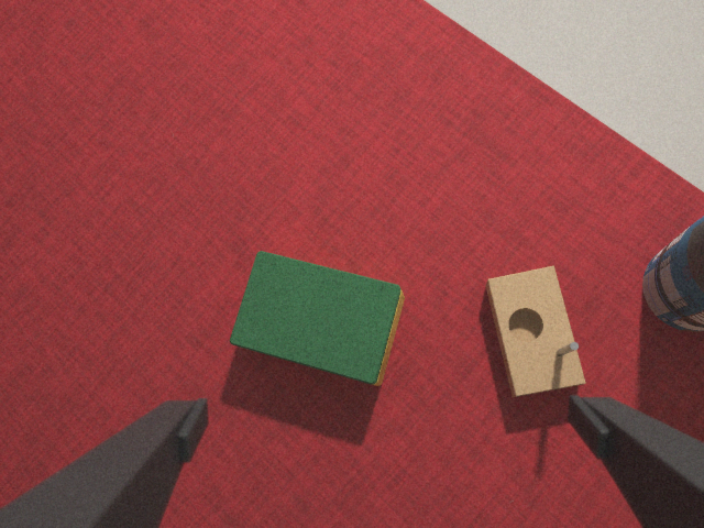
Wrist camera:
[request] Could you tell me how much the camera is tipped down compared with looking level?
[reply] roughly 74°
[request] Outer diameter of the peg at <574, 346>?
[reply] roughly 0.4 cm
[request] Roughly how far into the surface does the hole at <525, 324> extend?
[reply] roughly 1.1 cm
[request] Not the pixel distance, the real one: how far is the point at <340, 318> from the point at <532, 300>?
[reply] roughly 11.6 cm
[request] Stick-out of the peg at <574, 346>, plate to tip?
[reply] roughly 4.3 cm
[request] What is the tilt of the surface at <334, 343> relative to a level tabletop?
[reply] roughly 0°
